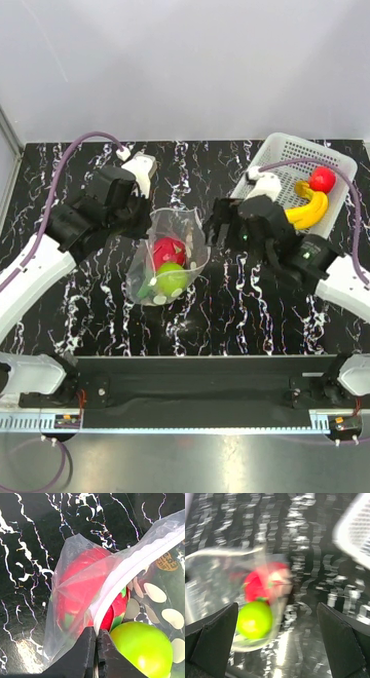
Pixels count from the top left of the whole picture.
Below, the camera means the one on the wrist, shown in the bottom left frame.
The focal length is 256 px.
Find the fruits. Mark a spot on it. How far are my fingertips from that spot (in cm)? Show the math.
Where the fingertips would meet: pixel (97, 635), depth ~ 14.9 cm
Fruits: pixel (146, 649), depth ~ 27.2 cm
Forward = object depth - fingertip depth = 27.2 - 14.9 = 12.3 cm
Right of the fingertips ~ 5.0 cm
Down from the fingertips ~ 3.1 cm
Distance = sqrt(forward**2 + right**2 + down**2) = sqrt(12.3**2 + 5.0**2 + 3.1**2) = 13.6 cm
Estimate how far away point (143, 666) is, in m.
0.267
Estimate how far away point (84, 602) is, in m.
0.286
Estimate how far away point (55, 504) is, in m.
0.382
